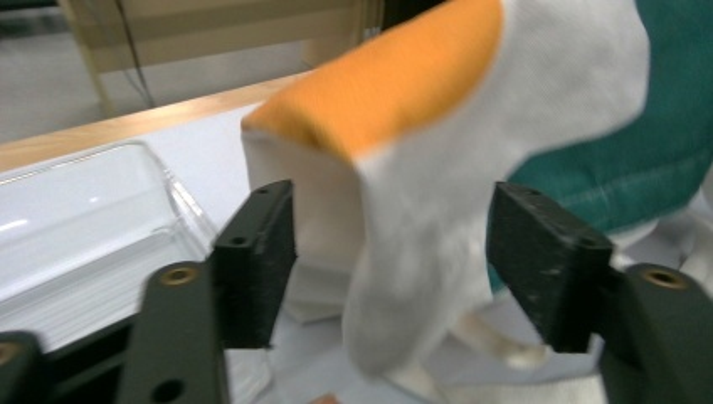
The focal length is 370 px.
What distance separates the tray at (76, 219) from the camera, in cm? That's 28.6cm.
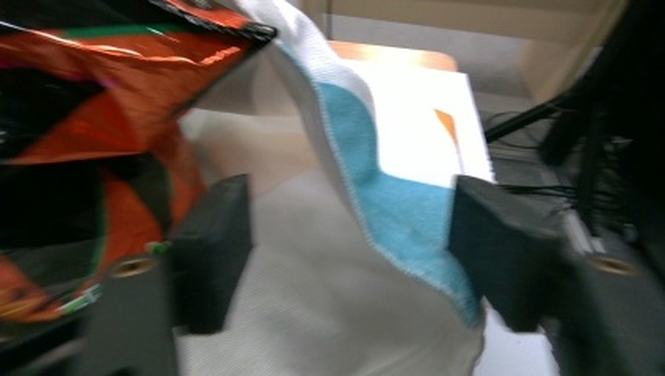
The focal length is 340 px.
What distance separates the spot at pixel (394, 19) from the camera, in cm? That's 141.5cm.
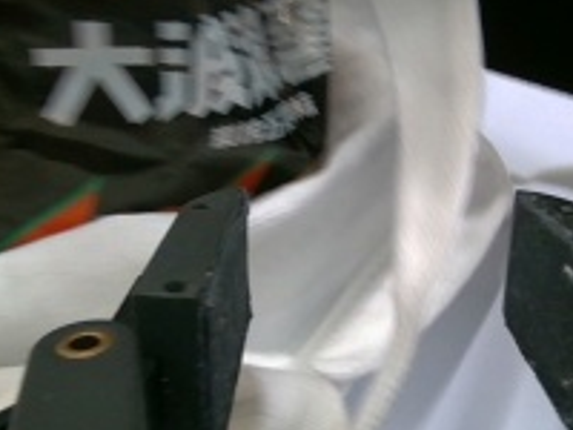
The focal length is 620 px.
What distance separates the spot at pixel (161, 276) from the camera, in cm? That's 7.9cm.
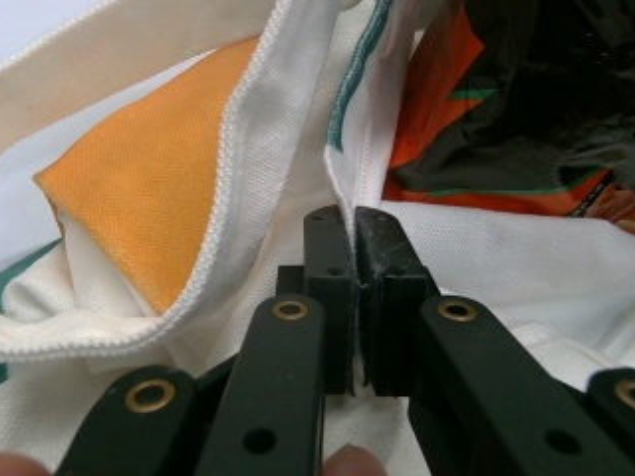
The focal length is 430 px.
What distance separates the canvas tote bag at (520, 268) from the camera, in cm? That's 15.8cm.
